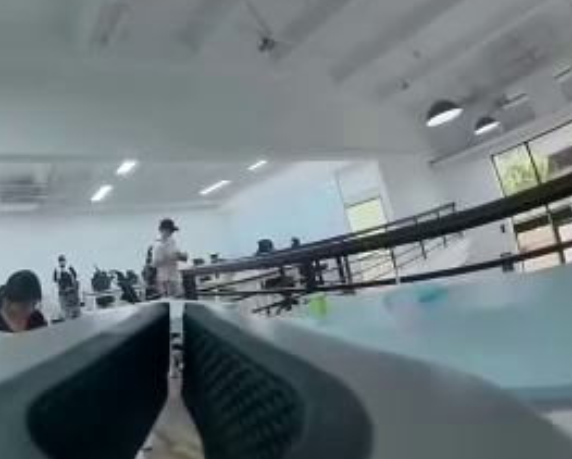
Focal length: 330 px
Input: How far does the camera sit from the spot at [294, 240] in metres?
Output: 6.5 meters
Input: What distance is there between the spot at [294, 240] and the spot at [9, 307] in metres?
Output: 5.4 meters
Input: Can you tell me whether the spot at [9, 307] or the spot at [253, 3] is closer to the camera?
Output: the spot at [9, 307]
